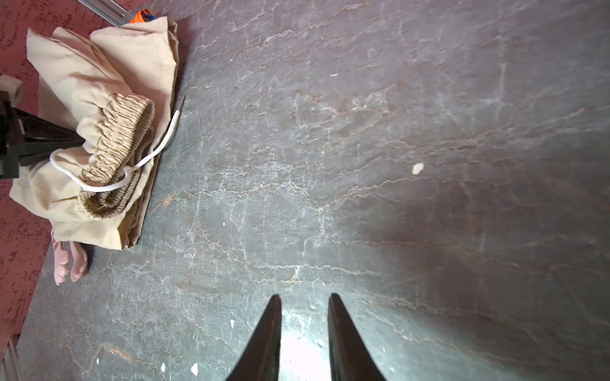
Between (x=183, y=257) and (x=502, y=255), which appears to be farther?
(x=183, y=257)

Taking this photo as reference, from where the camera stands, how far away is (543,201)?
0.103 meters

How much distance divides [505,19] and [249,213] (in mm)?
214

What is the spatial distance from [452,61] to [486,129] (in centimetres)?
4.7

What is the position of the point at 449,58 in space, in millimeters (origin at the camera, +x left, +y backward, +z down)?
(-95, -136, -76)

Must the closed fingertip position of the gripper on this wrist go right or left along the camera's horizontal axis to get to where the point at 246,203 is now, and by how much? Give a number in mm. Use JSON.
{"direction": "left", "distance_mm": 50}

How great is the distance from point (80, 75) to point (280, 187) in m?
0.306

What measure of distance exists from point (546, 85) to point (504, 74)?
0.019 m

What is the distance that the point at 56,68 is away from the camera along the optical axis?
27.0cm

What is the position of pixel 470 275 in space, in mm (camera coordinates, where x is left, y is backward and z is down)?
(-89, -111, 44)

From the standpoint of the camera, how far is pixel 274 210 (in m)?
0.181

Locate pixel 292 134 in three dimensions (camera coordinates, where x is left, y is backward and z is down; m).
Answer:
(0.008, -0.187, -0.042)

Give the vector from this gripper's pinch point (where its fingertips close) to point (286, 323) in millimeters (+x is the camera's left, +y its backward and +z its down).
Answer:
(9, -62, 44)

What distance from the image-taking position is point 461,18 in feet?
0.449

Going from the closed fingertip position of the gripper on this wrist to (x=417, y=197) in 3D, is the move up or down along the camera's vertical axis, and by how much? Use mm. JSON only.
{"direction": "up", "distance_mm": 44}

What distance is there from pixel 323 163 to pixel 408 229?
0.073 meters

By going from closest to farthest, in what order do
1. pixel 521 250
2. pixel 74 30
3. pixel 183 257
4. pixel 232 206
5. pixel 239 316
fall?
1. pixel 521 250
2. pixel 239 316
3. pixel 232 206
4. pixel 183 257
5. pixel 74 30

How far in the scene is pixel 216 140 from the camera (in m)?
0.238

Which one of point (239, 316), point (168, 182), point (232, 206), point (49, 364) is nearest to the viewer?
point (239, 316)

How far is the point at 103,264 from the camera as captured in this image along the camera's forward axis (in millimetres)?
315

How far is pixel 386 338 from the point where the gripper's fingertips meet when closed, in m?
0.068

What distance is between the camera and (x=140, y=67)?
0.304 meters

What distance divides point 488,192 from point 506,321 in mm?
58

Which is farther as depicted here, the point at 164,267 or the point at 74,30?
the point at 74,30

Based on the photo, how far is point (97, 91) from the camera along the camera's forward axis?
25.9 cm

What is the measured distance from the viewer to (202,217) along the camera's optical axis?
225 mm

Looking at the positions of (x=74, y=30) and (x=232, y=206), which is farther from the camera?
(x=74, y=30)
